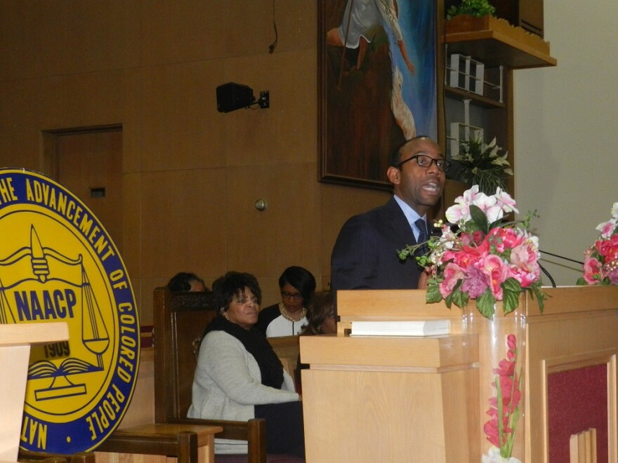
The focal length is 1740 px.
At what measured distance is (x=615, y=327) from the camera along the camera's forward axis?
14.4 ft

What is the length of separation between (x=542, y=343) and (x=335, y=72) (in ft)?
27.6

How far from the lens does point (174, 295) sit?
668 centimetres

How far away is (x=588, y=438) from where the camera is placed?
3.95 m

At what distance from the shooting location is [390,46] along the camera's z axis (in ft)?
43.3

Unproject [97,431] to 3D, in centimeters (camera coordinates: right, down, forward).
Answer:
(-56, 53, 459)

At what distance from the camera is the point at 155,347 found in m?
6.43

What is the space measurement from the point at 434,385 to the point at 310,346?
0.36 meters

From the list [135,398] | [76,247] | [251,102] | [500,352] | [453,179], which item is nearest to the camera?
[500,352]

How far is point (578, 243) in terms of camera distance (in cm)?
1680

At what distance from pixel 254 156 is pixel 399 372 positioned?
28.5ft

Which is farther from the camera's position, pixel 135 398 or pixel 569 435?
pixel 135 398

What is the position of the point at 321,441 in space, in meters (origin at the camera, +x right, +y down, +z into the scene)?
(0.03, 0.43, 3.57)

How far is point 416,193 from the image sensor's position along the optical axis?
5.04m

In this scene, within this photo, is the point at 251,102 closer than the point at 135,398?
No

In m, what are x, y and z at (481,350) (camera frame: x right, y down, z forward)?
(0.36, 0.25, 3.59)

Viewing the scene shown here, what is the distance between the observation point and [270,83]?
471 inches

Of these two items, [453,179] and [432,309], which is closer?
[432,309]

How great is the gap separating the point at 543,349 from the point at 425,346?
1.43ft

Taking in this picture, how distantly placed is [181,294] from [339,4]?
218 inches

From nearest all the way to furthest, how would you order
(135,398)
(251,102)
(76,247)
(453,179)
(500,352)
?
(500,352) < (76,247) < (135,398) < (251,102) < (453,179)

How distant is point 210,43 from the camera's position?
1236 cm

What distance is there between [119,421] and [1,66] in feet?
30.6
